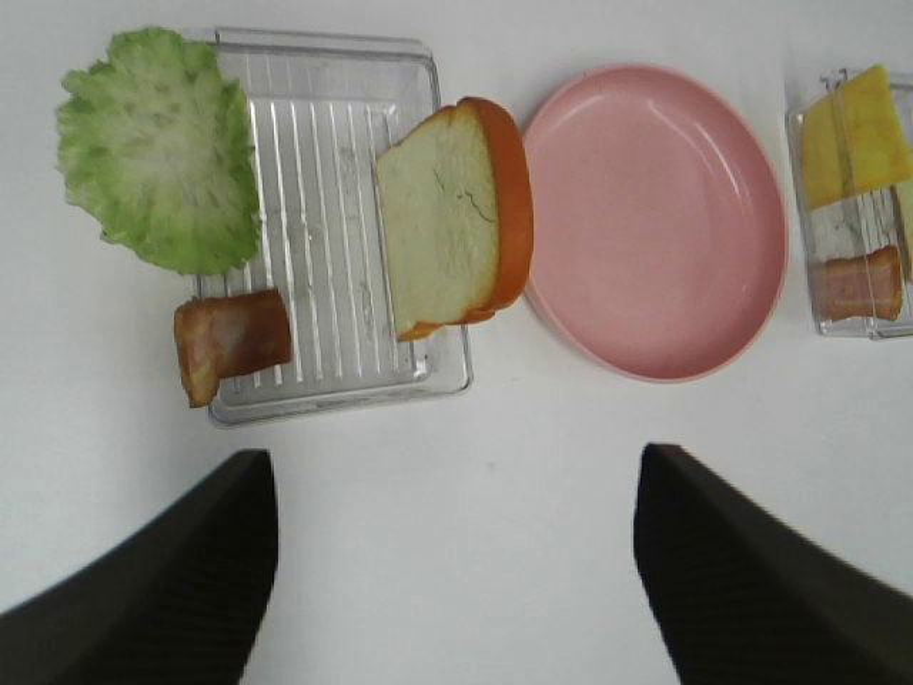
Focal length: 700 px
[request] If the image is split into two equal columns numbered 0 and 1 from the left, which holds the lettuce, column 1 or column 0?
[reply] column 0
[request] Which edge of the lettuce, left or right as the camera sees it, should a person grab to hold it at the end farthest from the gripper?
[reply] left
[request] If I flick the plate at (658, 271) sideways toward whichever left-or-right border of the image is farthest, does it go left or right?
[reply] left
